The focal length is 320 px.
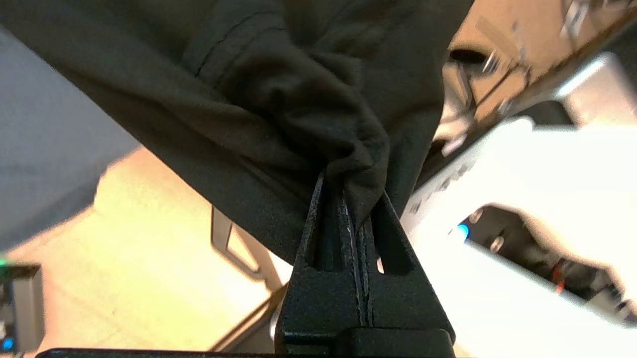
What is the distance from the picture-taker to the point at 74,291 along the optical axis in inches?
36.01

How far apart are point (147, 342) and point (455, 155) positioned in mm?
1101

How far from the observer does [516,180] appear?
270 millimetres

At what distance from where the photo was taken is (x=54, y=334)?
941mm

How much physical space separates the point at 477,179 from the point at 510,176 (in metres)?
0.027

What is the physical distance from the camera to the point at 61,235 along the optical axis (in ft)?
2.829

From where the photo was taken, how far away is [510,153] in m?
0.272

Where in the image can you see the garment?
[278,100]

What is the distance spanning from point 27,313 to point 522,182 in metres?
1.201

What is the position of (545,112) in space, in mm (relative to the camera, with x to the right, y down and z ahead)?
(199, -63, 282)

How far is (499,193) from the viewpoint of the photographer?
0.277 m

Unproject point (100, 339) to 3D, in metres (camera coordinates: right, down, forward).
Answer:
(-0.665, 0.474, 0.974)

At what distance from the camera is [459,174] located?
27.5 centimetres

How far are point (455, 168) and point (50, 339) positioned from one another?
122.3 cm

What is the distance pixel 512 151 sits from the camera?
27.2 cm
